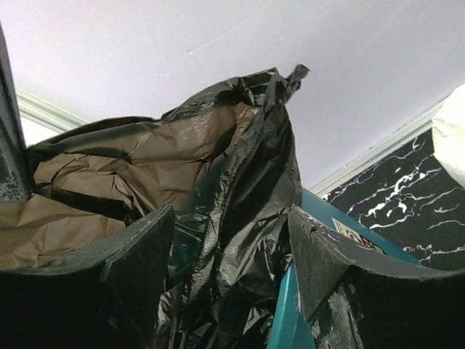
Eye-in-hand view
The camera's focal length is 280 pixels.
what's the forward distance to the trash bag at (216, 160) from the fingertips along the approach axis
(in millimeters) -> 39 millimeters.
